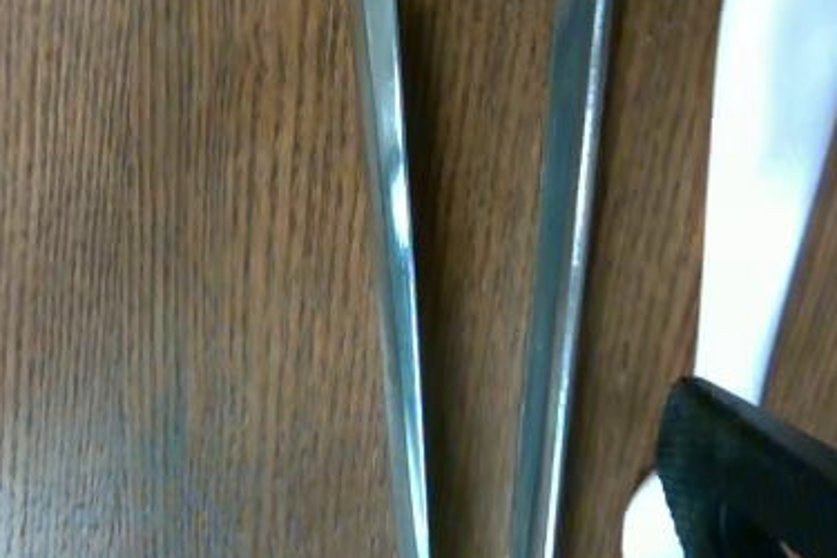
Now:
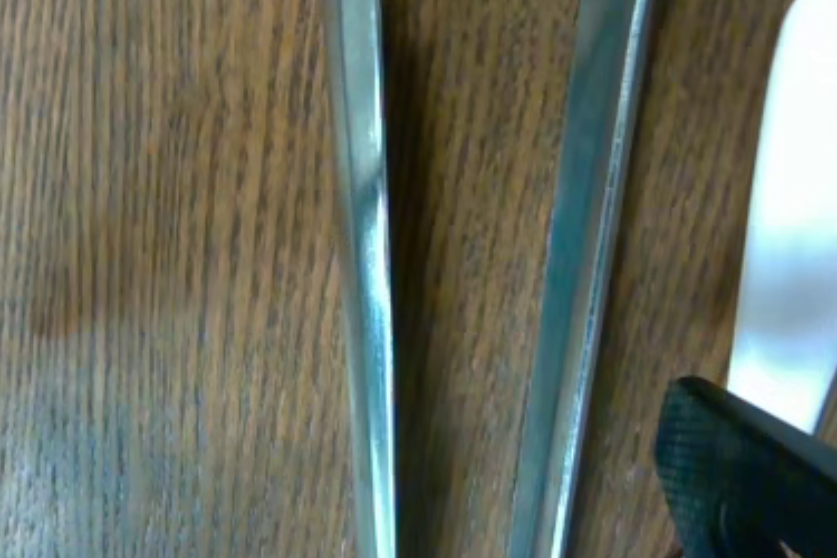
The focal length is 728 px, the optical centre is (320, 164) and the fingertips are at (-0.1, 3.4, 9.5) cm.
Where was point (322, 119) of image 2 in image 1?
[346, 73]
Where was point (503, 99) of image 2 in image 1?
[497, 50]
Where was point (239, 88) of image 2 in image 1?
[275, 48]
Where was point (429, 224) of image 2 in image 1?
[440, 162]
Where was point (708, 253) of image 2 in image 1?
[679, 177]
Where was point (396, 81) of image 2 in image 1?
[408, 36]
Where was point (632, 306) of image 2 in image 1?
[617, 224]
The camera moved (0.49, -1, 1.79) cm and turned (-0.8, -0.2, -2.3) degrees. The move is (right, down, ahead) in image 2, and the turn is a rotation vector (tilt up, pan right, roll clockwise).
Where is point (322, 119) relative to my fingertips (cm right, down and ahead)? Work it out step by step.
In image 1: (346, 73)
Lens distortion: small
Without the rotation = (346, 73) rotated by (0.8, 0.2, 2.3) degrees = (352, 64)
Shift in y = 64 - 119 = -55 px
Pixels from centre = 64 - 164 = -100 px
Depth = (focal length * move down - pixels from centre * move ahead) / shift = (728 * (-1) - (-100) * 1.79) / (-55) = (-728 - (-179)) / (-55) = -549 / (-55) = 10.0 cm
Right of the camera = (x - centre x) * depth / focal length = (322 - 320) * 10.0 / 728 = 0.0 cm
Down from the camera = (y - centre y) * depth / focal length = (119 - 164) * 10.0 / 728 = -0.6 cm
Offset = (right, down, depth) - fingertips = (0.0, -0.6, 10.0) - (-0.1, 3.4, 9.5) = (0.1, -4.0, 0.5) cm
If I closed now, would that point be between the fingertips? no
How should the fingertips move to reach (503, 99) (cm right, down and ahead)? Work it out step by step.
In image 1: (497, 50)
Lens distortion: small
Without the rotation = (497, 50) rotated by (0.8, 0.2, 2.3) degrees = (505, 47)
Shift in y = 47 - 99 = -52 px
Pixels from centre = 47 - 164 = -117 px
Depth = (focal length * move down - pixels from centre * move ahead) / shift = (728 * (-1) - (-117) * 1.79) / (-52) = (-728 - (-209.43)) / (-52) = -518.57 / (-52) = 10.0 cm
Right of the camera = (x - centre x) * depth / focal length = (503 - 320) * 10.0 / 728 = 2.5 cm
Down from the camera = (y - centre y) * depth / focal length = (99 - 164) * 10.0 / 728 = -0.9 cm
Offset = (right, down, depth) - fingertips = (2.5, -0.9, 10.0) - (-0.1, 3.4, 9.5) = (2.6, -4.3, 0.5) cm
If I closed now, would that point be between the fingertips? no
